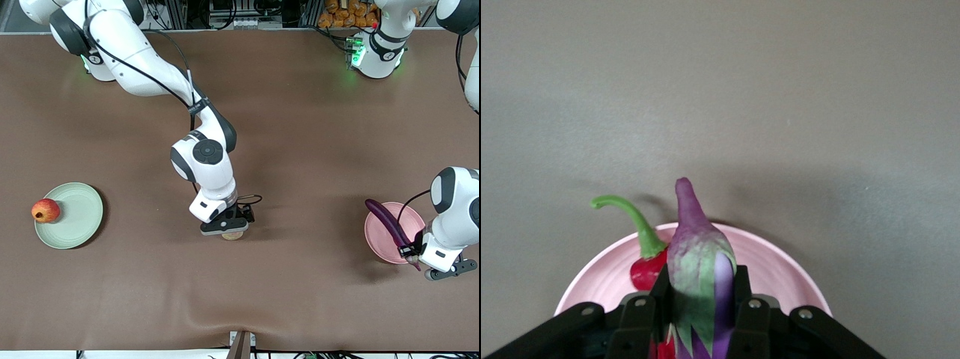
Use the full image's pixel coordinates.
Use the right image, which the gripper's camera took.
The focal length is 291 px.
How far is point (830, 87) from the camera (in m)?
0.214
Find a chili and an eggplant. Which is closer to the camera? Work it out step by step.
Chili: pixel (647, 258), depth ~ 19.0 cm
Eggplant: pixel (698, 255), depth ~ 12.3 cm
Depths: 12.3 < 19.0
Answer: eggplant
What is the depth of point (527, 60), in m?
0.213
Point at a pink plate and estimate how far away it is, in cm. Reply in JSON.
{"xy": [773, 262], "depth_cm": 20.2}
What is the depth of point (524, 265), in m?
0.220
